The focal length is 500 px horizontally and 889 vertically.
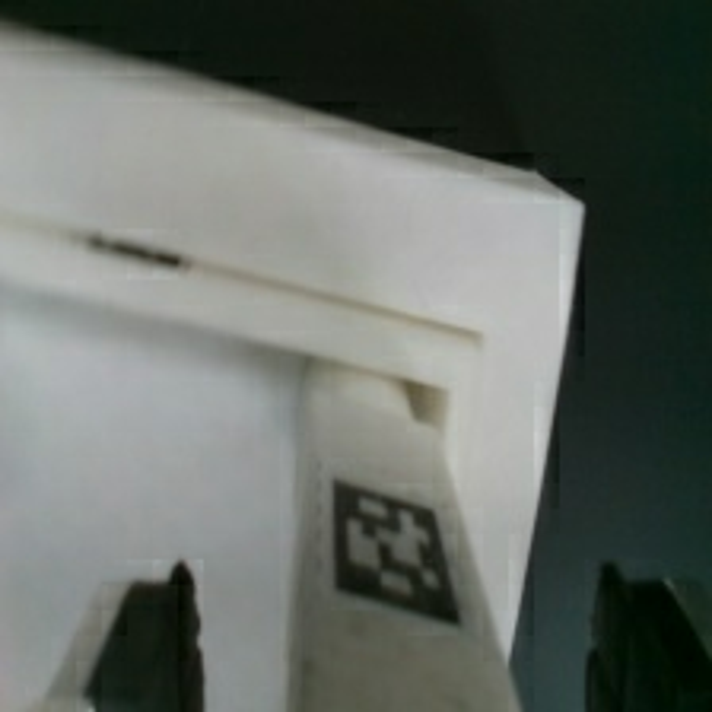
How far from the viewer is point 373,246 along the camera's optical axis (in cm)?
11.6

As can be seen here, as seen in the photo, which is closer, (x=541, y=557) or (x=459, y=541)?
(x=459, y=541)

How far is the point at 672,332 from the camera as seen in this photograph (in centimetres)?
15.8

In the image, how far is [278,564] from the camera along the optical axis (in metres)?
0.157

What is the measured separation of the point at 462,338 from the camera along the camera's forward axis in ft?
0.400

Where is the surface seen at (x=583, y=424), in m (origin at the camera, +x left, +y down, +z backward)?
(-0.071, 0.013, -0.160)

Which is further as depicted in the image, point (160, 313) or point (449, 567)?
point (160, 313)

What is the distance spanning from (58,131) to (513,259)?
10.2 centimetres

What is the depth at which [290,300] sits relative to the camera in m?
0.116

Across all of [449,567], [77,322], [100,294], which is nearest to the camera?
[449,567]

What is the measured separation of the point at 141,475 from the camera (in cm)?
14.8

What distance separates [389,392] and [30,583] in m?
0.115

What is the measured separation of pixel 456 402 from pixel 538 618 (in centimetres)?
7.5

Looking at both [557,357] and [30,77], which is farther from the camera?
[557,357]

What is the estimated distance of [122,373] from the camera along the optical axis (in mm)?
142

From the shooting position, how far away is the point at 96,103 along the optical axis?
10.6cm

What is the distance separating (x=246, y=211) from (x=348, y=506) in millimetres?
49

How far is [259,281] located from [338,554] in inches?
2.07

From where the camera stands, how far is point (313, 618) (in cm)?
6.4

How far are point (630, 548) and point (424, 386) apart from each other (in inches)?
3.69

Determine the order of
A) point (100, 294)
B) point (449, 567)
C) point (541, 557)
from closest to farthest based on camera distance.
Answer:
point (449, 567) < point (100, 294) < point (541, 557)

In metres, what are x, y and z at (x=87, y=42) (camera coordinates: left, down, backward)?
(0.070, -0.044, -0.128)

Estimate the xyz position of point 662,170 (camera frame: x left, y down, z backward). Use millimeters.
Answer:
(-88, -30, -148)
